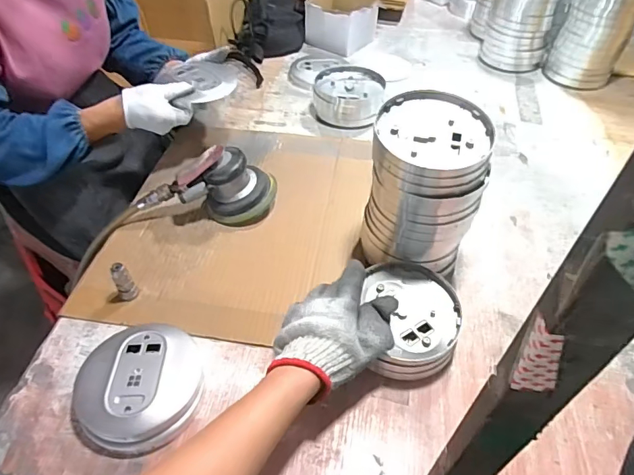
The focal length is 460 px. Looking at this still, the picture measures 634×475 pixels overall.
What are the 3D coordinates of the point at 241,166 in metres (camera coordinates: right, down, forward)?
(-0.109, -0.103, 0.667)

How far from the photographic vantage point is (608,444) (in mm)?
491

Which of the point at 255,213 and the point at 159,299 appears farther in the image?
the point at 255,213

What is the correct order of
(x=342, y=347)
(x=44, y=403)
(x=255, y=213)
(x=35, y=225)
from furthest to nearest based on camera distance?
(x=35, y=225)
(x=255, y=213)
(x=44, y=403)
(x=342, y=347)

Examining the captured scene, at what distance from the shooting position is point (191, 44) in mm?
1495

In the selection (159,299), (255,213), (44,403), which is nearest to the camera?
(44,403)

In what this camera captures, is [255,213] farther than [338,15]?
No

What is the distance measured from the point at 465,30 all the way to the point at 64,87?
937 millimetres

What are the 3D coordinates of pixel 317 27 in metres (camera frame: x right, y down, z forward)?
(0.001, -0.467, 1.028)

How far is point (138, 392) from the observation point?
0.487 m

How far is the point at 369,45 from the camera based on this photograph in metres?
1.073

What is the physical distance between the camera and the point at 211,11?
0.972 meters

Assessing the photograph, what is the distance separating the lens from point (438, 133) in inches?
21.43

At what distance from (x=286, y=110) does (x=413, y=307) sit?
50.0 centimetres

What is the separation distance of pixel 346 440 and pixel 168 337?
0.231m

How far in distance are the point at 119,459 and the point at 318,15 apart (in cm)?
91.2

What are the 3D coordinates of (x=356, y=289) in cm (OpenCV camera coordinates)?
(4.5, 5.9, 52.4)

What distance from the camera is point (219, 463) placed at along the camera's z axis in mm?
353

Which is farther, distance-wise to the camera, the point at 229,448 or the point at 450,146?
the point at 450,146

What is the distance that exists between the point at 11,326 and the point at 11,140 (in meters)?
0.820

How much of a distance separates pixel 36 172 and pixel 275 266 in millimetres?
390

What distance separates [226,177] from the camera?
65.0 cm

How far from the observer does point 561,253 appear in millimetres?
670
